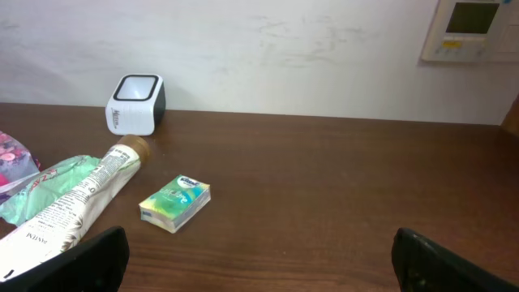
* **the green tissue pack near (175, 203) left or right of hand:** left
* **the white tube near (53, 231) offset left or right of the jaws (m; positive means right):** -0.209
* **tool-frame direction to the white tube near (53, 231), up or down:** down
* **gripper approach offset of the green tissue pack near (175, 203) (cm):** 18.4
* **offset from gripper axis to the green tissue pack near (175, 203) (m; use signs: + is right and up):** -0.098, -0.122
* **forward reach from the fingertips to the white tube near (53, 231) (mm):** 131
